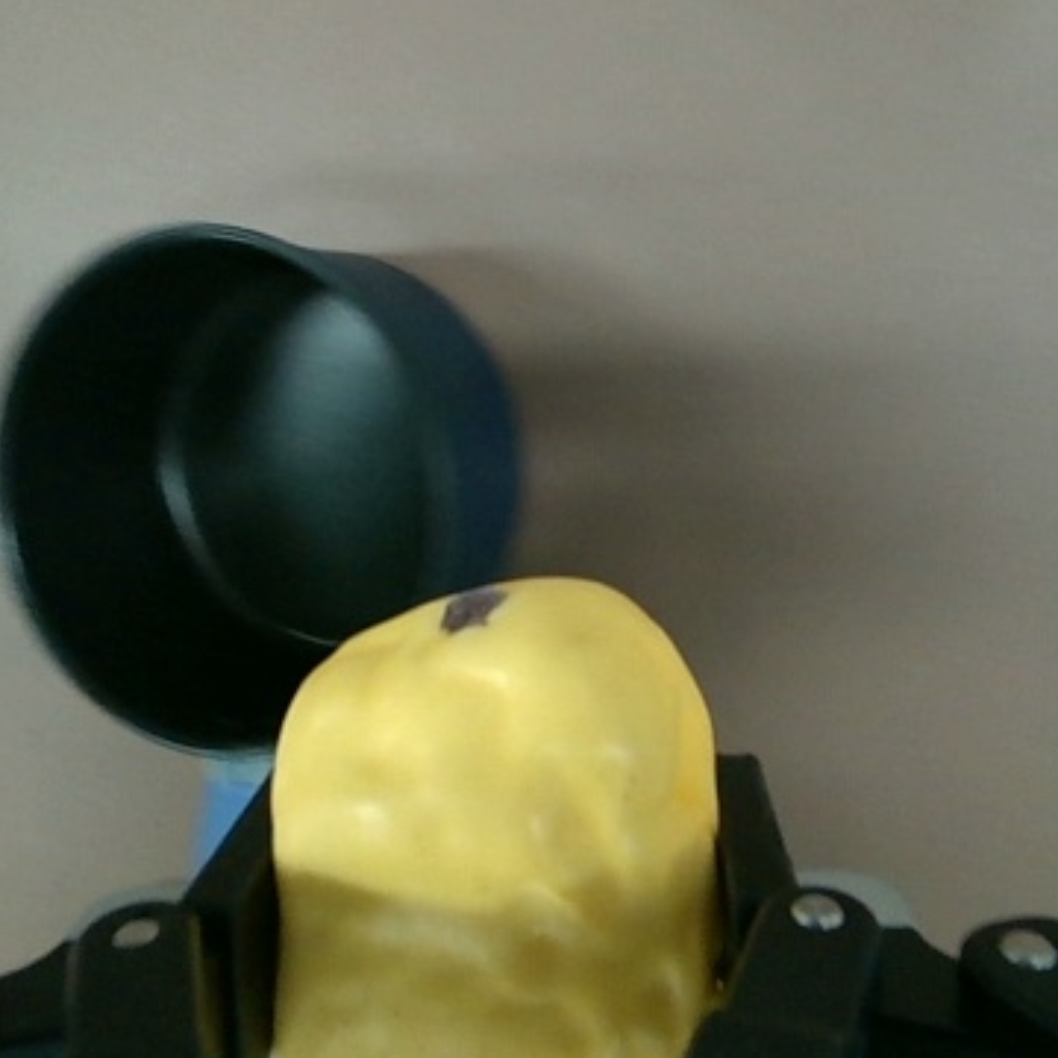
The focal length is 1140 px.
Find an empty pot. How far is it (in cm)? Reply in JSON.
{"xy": [230, 480], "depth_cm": 45.2}
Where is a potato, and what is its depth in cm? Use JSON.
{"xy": [492, 833], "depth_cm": 11.7}
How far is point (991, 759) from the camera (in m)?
0.367
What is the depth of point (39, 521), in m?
0.401
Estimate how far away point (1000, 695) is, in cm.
36.5
